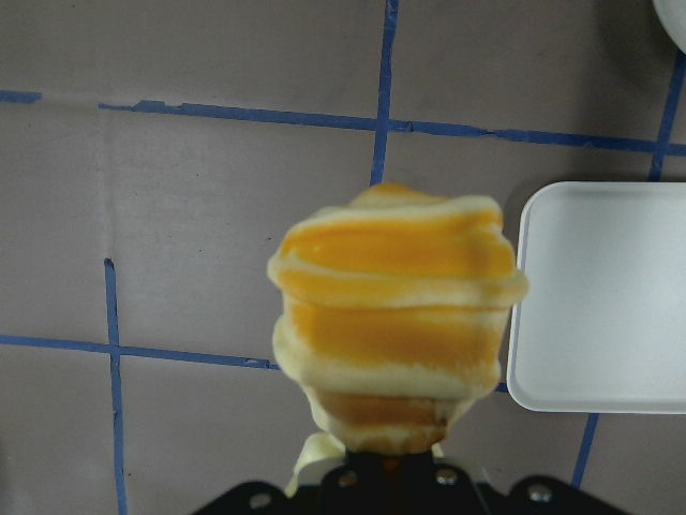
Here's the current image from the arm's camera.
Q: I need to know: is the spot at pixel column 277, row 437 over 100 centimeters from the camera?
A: no
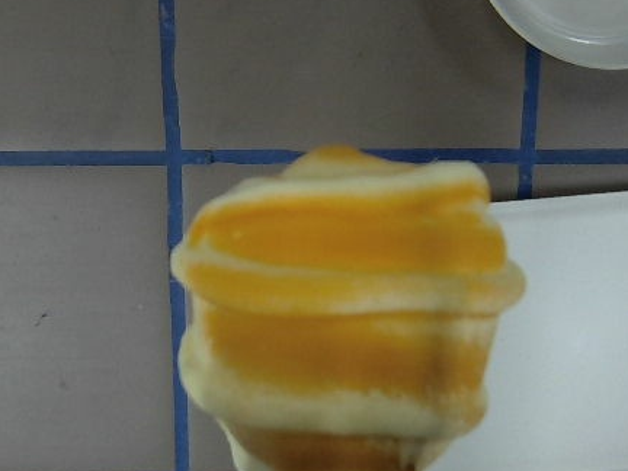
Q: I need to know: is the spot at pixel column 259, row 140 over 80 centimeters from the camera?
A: no
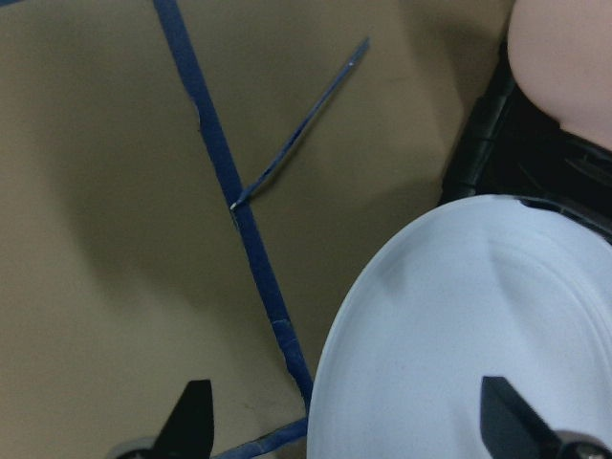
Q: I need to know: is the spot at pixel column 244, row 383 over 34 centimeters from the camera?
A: no
